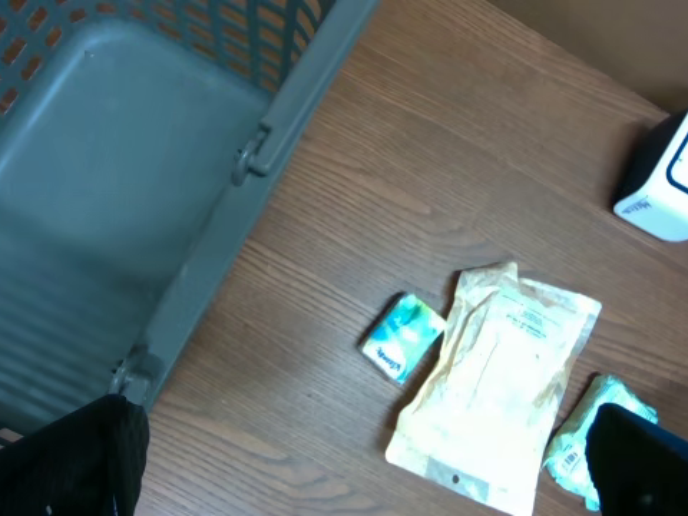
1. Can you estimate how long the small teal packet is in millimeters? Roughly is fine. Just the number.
73
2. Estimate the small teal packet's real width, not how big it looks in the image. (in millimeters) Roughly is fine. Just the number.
50
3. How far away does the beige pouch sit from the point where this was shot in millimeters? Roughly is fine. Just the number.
436
